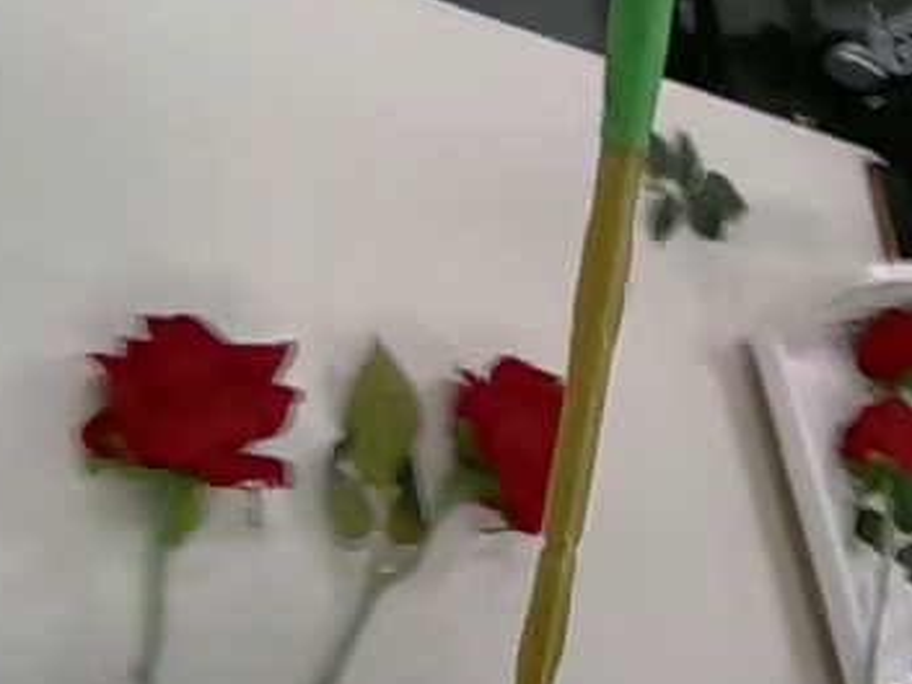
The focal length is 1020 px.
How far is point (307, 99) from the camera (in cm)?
56.9
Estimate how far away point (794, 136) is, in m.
1.01
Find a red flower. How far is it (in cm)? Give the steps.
Location: (187, 395)
Edge pixels: (108, 385), (289, 416)
Size in the image = sqrt((289 - 108)^2 + (416 - 385)^2) = 184 px
Physical size ≈ 7.4 cm
Distance from the camera = focal length * physical size / size in the image = 1020 * 7.4 / 184 = 41.0 cm
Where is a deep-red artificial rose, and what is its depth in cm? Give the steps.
Location: (900, 433)
Edge pixels: (889, 462), (901, 399)
Size in the image = sqrt((901 - 889)^2 + (462 - 399)^2) = 64 px
Physical size ≈ 5.6 cm
Distance from the camera = focal length * physical size / size in the image = 1020 * 5.6 / 64 = 89.2 cm
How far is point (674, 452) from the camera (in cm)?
71.9
